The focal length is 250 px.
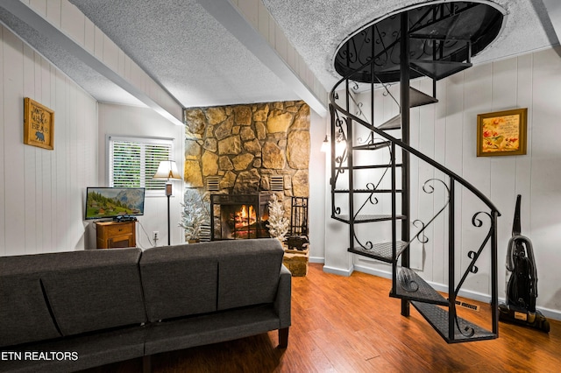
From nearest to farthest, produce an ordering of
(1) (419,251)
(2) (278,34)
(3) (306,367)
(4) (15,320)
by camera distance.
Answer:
(4) (15,320), (3) (306,367), (2) (278,34), (1) (419,251)

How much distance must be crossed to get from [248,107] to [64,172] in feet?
8.99

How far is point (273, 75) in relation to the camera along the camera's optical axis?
3.15 metres

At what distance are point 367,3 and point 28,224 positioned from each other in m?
3.69

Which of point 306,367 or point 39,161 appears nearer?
point 306,367

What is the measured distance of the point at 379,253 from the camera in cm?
190

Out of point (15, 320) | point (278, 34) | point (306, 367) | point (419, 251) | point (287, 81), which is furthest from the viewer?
point (419, 251)

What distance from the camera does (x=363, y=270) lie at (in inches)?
136

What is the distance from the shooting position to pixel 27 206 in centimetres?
256

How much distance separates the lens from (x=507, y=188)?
249 cm

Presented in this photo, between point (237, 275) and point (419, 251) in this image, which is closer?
point (237, 275)

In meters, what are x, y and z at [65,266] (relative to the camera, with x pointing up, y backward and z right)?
(-0.41, -1.29, -1.11)

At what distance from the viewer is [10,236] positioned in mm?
2348

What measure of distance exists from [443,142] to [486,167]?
0.48 metres

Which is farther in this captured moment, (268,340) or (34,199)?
(34,199)

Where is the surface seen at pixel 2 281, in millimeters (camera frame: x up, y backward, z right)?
(-449, -1184, -1313)

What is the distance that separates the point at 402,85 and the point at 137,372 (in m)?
2.94

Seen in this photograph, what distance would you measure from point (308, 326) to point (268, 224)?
1.99 meters

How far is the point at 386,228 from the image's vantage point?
10.7ft

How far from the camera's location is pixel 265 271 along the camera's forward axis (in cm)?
168

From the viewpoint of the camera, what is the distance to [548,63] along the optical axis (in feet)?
7.53

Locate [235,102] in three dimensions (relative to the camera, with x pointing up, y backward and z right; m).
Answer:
(1.42, -4.26, -0.77)

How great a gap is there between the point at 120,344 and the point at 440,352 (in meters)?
2.11
